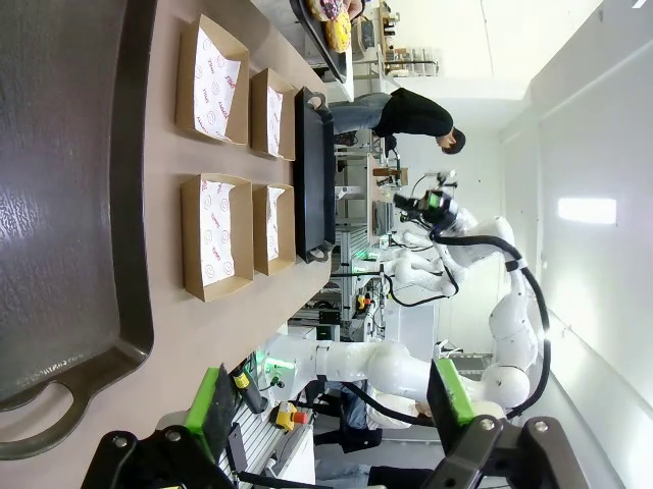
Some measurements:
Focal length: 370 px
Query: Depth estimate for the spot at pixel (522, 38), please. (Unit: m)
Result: About 3.711 m
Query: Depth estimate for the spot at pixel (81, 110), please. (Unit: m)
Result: About 0.237 m
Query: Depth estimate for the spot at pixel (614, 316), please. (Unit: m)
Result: About 2.066 m
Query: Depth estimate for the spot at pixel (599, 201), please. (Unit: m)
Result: About 2.315 m
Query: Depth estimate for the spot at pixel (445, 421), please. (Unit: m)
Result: About 0.109 m
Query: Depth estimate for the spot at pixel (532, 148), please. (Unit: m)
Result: About 3.663 m
